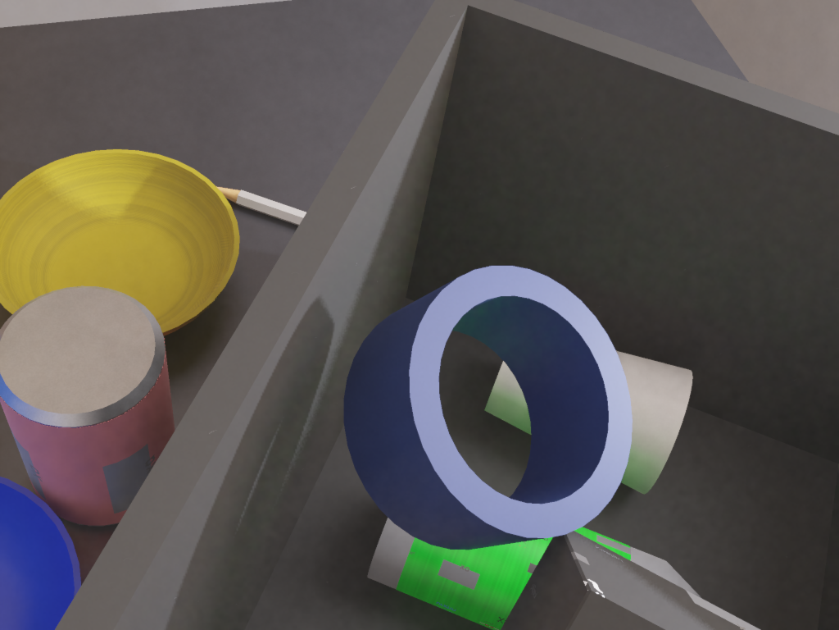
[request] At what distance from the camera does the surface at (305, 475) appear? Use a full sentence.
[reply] The surface at (305, 475) lies at roughly 19.5 in from the camera.
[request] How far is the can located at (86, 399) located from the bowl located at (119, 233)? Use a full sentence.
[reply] Taking depth into account, the can located at (86, 399) and the bowl located at (119, 233) are 8.2 in apart.
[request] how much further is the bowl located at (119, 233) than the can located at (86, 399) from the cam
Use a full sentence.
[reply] From the camera, the bowl located at (119, 233) is more distant than the can located at (86, 399) by 7.3 in.
